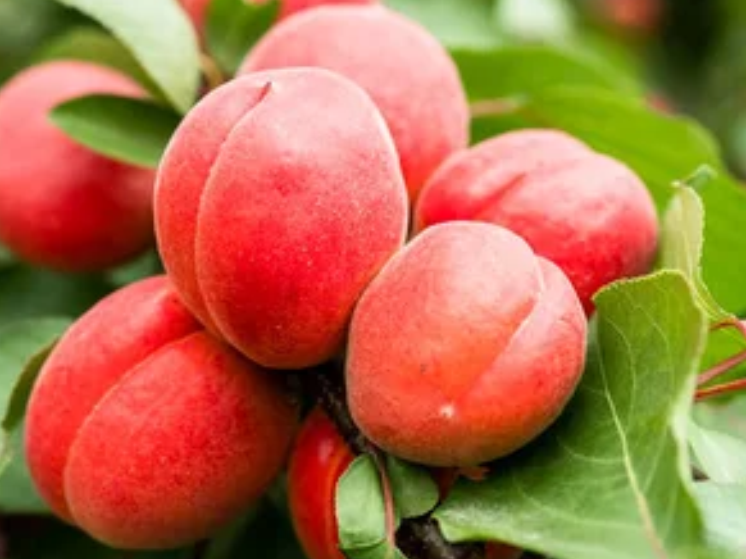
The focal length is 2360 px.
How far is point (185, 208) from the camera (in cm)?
40.2
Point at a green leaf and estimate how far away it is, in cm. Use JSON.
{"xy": [608, 455], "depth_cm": 37.8}
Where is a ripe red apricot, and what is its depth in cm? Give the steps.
Pixel: (280, 211)
Opposite edges: (262, 365), (298, 70)
Apparent size = √((298 - 262)² + (365 - 70)²) = 297 px
Real size ≈ 5.0 cm
Depth = focal length × real size / apparent size = 2360 × 5.0 / 297 = 39.7 cm
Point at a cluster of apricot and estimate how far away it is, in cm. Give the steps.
Pixel: (301, 262)
Opposite edges: (44, 365), (613, 160)
Apparent size = √((613 - 44)² + (365 - 160)²) = 605 px
Real size ≈ 10.3 cm
Depth = focal length × real size / apparent size = 2360 × 10.3 / 605 = 40.2 cm
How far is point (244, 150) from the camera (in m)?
0.391
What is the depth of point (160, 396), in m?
0.400
